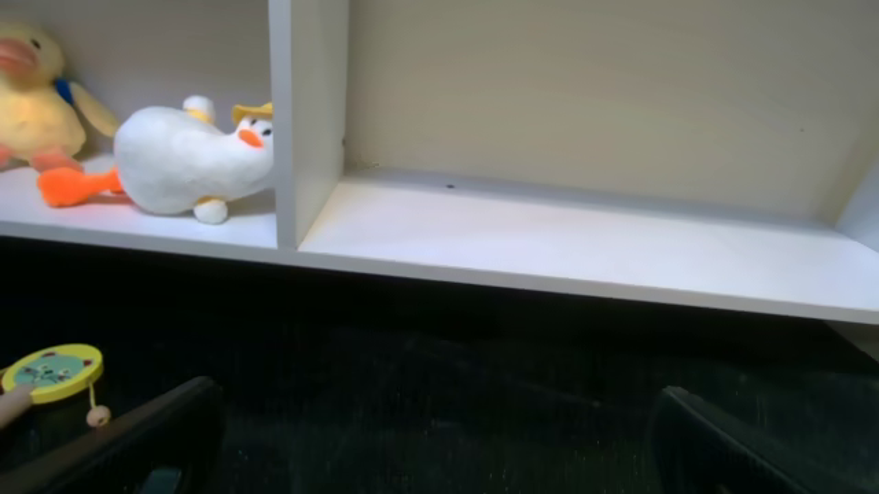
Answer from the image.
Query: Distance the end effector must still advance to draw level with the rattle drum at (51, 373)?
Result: Roughly 13.3 cm.
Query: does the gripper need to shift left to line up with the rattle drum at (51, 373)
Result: Yes.
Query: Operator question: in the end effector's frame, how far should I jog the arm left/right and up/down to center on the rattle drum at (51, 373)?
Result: Left: 24.6 cm / down: 12.7 cm.
